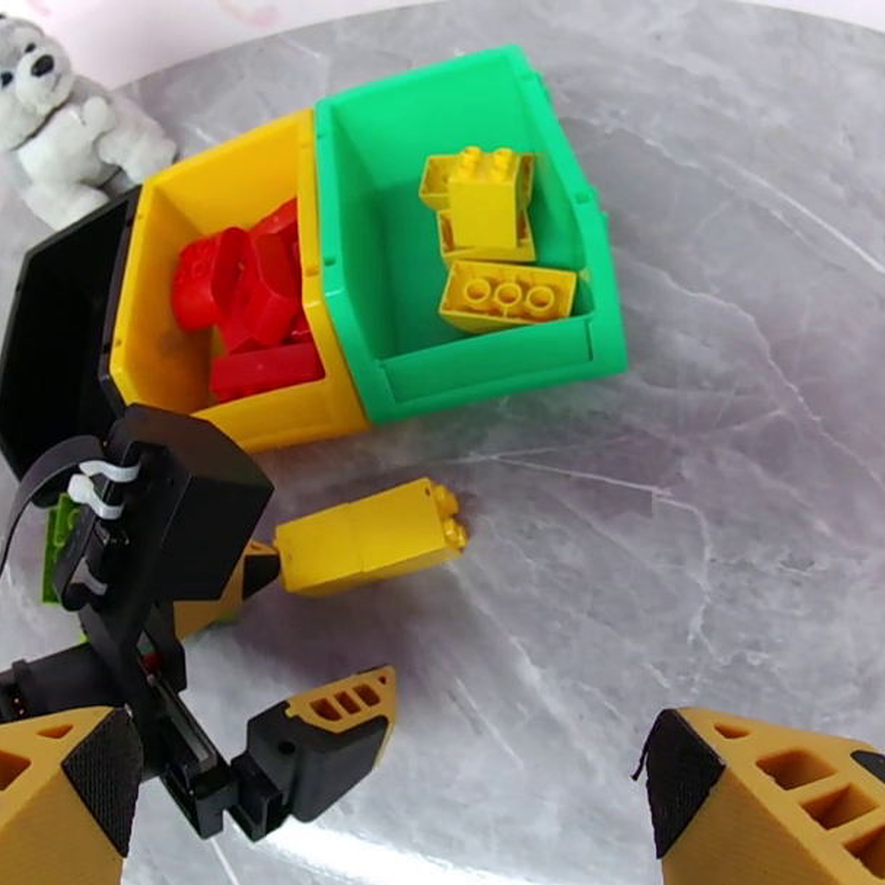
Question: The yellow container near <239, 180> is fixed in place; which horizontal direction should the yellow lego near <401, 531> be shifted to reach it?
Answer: left

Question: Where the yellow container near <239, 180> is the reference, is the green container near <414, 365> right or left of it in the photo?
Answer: right

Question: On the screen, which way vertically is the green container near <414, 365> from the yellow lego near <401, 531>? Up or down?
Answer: up

